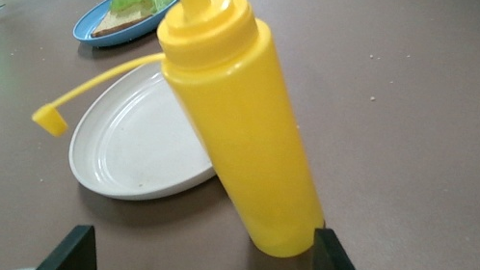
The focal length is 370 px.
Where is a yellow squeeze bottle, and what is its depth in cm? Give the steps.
Location: (221, 64)
Edge pixels: (188, 117), (280, 67)
Size in the image = sqrt((280 - 188)^2 + (117 - 67)^2) = 105 px
True size ≈ 4.2 cm
Depth = focal length * true size / size in the image = 370 * 4.2 / 105 = 14.8 cm
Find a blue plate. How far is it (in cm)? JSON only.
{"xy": [88, 23], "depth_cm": 62.0}
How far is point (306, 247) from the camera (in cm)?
21.0
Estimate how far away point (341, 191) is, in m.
0.239
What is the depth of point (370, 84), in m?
0.309
